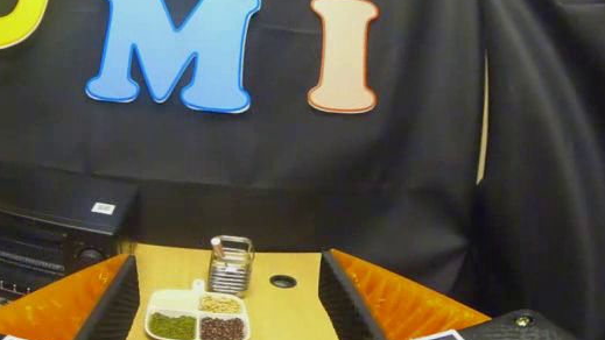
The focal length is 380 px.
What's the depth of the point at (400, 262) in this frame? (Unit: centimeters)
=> 91.7
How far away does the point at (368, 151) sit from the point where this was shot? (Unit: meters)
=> 0.852
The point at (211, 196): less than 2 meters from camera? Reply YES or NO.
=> YES
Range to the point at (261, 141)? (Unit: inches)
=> 30.5
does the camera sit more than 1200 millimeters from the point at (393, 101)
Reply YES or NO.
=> NO
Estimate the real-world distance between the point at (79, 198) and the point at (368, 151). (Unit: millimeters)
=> 611
